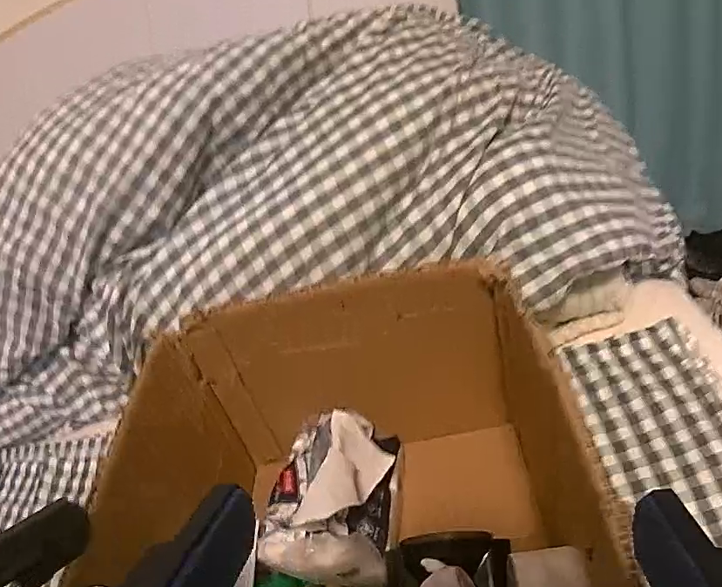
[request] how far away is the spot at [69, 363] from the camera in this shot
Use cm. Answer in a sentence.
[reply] The spot at [69, 363] lies at roughly 52.4 centimetres from the camera.
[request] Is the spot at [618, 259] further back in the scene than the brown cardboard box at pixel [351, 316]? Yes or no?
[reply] yes
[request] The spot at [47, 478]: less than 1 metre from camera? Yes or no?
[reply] yes
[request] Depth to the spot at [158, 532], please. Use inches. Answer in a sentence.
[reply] The z-distance from the camera to the spot at [158, 532] is 10.4 inches.
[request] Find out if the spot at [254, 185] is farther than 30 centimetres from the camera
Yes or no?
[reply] yes
